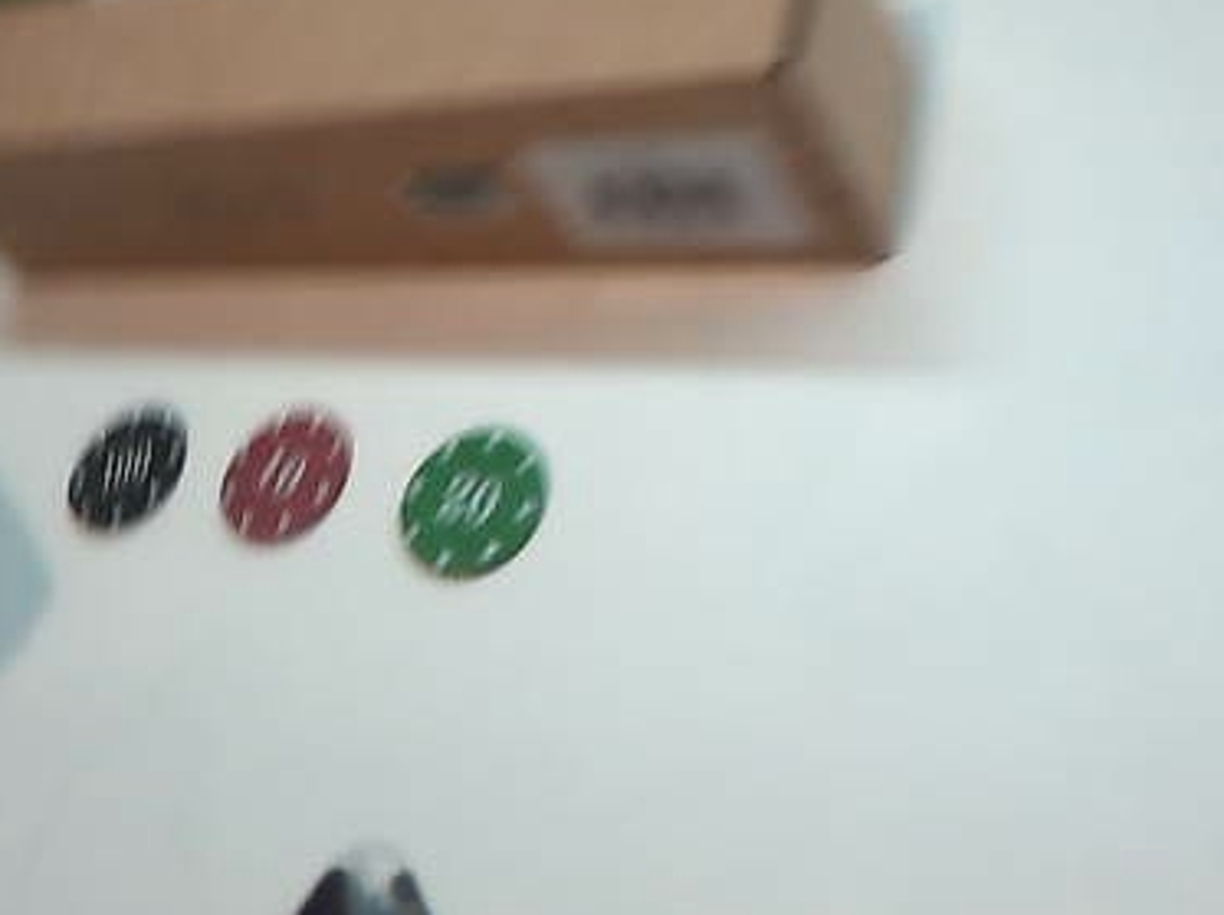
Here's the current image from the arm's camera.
### From the wrist camera view, can you tell which is longer in reality, the box near (667, 77) or the red chip near (287, 477)?
1: the box
2: the red chip
1

### Horizontally in the photo, is the path from the box near (667, 77) to the red chip near (287, 477) to the right or to the left?
1: right
2: left
2

### To get to the box near (667, 77), must the black chip near (129, 470) move right or left in the picture?
1: right
2: left
1

### Which way does the box near (667, 77) have to go in the picture to reach the red chip near (287, 477)? Up or down?
1: up
2: down
2

### Is the black chip near (129, 470) under 3 inches wide?
1: No
2: Yes
2

